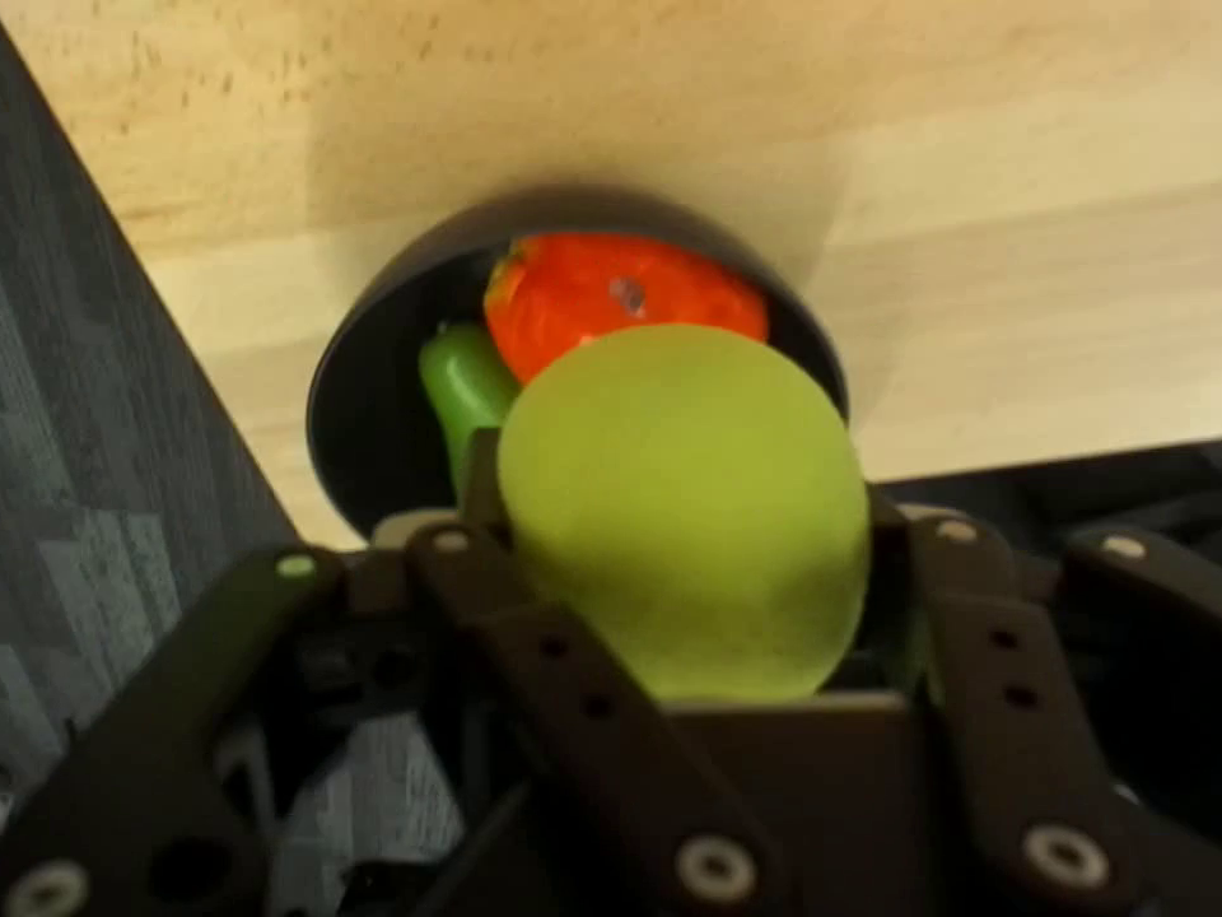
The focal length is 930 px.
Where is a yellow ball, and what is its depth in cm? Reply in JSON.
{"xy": [681, 485], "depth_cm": 12.5}
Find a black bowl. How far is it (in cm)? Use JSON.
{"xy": [376, 441], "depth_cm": 30.9}
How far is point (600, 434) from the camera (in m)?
0.13
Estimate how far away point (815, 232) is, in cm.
30.0
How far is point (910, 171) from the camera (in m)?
0.28
